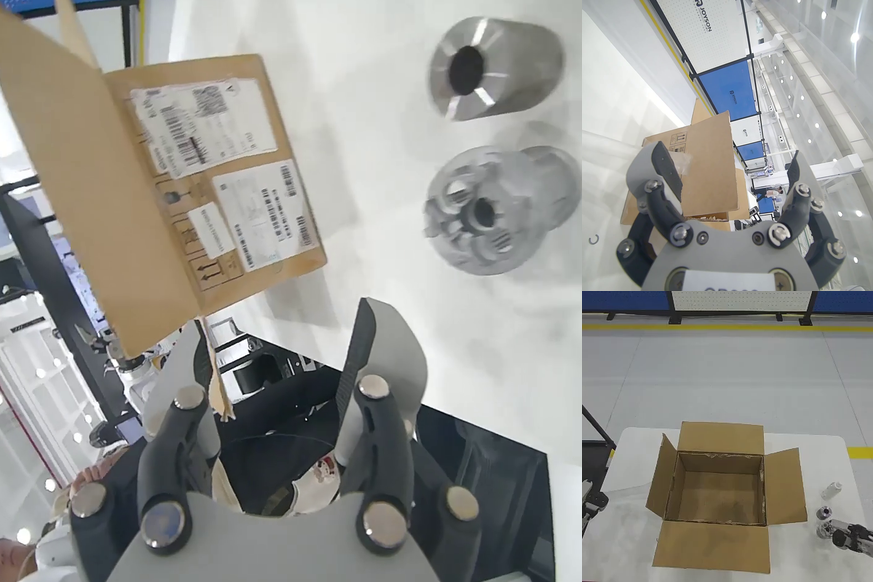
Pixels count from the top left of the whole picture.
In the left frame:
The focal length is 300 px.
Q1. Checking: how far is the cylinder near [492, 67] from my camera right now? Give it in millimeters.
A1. It's 107 mm away.

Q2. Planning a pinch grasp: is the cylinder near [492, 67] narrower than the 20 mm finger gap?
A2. No.

